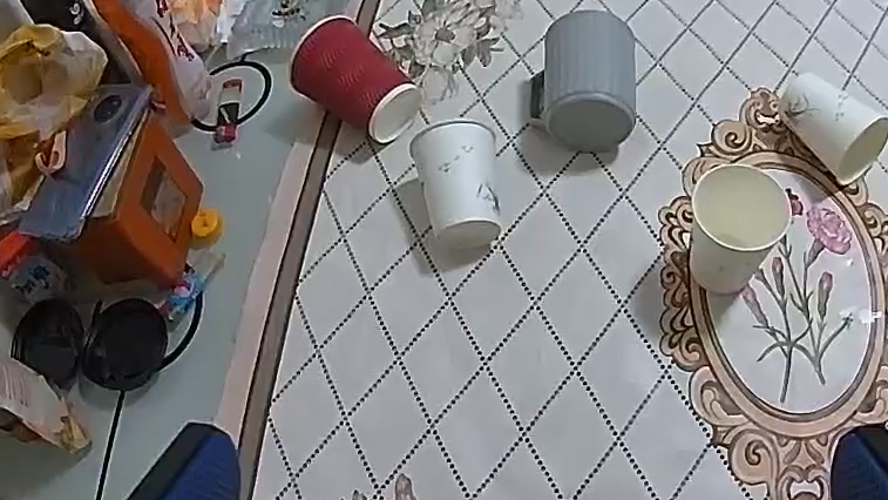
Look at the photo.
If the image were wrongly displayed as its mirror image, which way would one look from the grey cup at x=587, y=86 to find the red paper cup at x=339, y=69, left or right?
right
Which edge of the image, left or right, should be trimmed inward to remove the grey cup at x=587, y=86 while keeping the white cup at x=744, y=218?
left
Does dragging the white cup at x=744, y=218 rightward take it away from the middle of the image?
yes
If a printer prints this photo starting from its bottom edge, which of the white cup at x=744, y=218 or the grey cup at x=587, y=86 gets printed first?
the white cup
